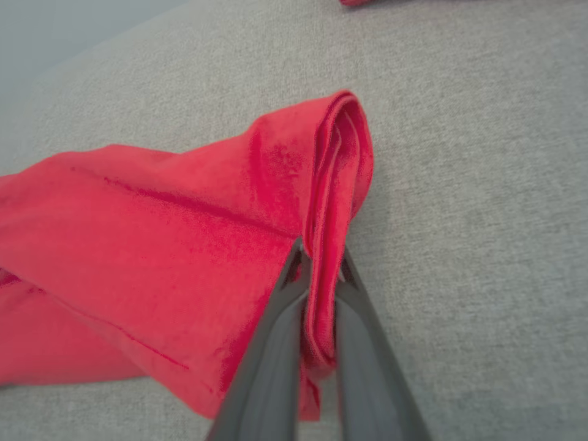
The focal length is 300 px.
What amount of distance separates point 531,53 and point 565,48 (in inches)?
0.56

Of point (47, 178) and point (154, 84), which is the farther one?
point (154, 84)

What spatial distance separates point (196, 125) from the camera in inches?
7.00

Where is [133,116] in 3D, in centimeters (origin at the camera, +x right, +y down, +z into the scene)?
(-10.8, -7.0, 20.5)

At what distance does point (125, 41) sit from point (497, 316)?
37.2 centimetres

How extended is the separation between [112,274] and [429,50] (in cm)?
18.8

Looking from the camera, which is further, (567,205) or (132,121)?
(132,121)

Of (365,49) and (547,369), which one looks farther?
(365,49)

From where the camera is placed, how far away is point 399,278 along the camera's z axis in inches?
4.19

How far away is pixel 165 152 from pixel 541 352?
18.3 centimetres

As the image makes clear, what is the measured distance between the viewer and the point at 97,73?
272 millimetres

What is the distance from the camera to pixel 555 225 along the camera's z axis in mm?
96

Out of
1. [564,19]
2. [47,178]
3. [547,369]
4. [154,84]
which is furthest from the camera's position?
[154,84]

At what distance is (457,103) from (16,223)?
241 mm

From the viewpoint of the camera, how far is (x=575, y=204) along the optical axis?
3.79 inches

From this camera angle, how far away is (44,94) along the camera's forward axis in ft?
0.973

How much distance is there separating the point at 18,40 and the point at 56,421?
0.778 m

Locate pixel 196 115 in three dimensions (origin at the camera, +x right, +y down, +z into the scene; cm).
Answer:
(-5.8, -6.3, 18.2)

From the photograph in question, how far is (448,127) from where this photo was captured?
0.123m

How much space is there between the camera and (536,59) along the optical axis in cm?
12.4

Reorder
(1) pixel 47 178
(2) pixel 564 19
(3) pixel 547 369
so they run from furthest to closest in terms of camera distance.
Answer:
1. (1) pixel 47 178
2. (2) pixel 564 19
3. (3) pixel 547 369

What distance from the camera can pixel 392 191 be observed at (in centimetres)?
11.9

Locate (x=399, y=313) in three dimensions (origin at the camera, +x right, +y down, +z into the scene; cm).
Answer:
(3.7, 3.2, 10.2)
